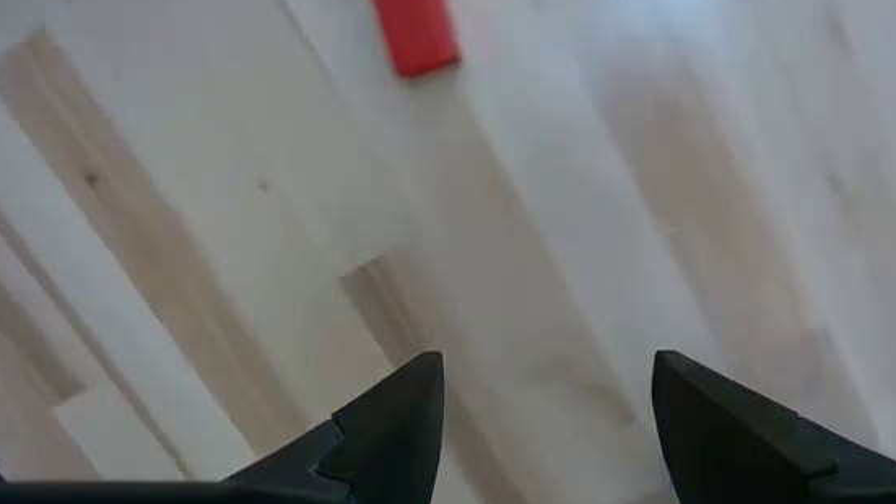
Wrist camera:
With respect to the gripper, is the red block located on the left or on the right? Left
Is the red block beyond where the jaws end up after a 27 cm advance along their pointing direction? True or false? False
